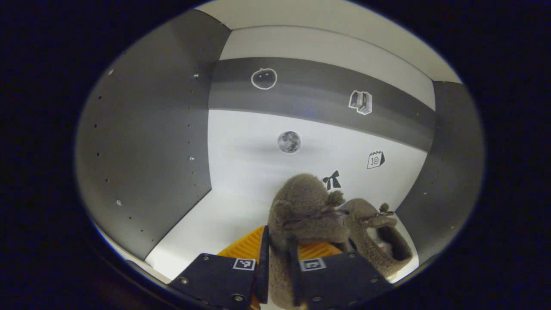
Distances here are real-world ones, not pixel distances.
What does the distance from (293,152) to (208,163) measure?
188 millimetres

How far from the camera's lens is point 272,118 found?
22.5cm

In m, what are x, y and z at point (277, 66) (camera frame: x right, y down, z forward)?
(0.002, -0.175, 0.187)

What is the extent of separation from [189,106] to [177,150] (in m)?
0.082

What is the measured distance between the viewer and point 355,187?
246mm

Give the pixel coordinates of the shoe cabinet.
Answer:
(146,142)

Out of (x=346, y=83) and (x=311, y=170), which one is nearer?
(x=346, y=83)

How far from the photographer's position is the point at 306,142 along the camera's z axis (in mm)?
230

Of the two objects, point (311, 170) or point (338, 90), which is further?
point (311, 170)

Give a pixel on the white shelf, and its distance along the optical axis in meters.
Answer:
(215, 221), 0.219 meters

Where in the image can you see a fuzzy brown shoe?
(305, 206)

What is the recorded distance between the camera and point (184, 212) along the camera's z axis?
0.204 meters

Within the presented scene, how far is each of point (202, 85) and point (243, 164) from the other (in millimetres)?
191

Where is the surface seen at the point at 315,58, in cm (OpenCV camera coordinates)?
(6.7, -18.9, 17.0)

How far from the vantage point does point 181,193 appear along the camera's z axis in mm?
195

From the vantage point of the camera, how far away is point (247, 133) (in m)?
0.243

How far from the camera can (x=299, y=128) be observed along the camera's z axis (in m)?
0.223

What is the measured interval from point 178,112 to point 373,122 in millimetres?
319

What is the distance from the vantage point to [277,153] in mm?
248
